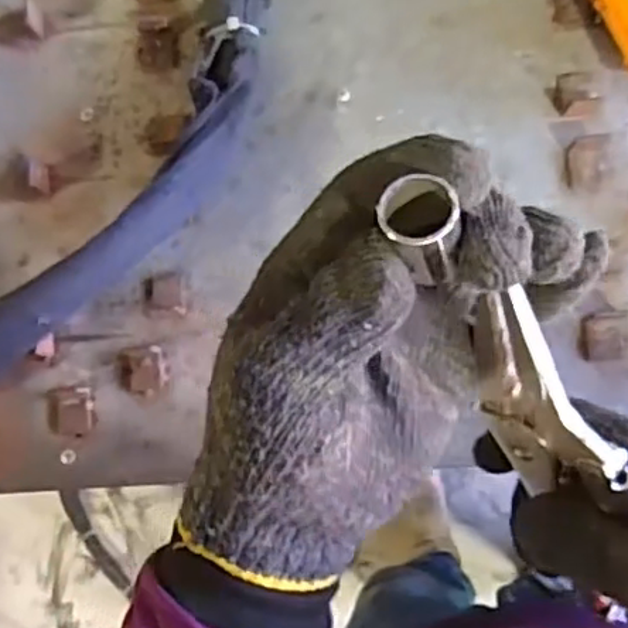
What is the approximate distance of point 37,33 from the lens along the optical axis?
511 millimetres

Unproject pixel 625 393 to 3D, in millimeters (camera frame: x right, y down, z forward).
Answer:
(173, 45, 463)

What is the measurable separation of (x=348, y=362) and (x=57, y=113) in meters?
0.339

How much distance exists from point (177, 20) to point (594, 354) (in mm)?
318

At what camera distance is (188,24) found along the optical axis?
1.654 ft

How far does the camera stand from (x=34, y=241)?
0.501 meters

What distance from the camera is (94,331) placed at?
49.3 centimetres

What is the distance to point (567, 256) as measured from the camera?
0.247 m

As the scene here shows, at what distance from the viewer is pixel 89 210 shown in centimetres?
50.3

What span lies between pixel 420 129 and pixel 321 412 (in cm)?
28.4

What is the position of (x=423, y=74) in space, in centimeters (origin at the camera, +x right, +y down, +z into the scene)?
(6.4, -14.2, 49.2)

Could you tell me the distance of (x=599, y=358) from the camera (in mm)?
468

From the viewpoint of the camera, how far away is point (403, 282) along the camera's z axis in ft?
0.787

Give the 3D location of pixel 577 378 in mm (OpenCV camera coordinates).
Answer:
(147, 36, 464)

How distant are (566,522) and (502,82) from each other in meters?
0.279

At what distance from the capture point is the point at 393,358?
0.914ft
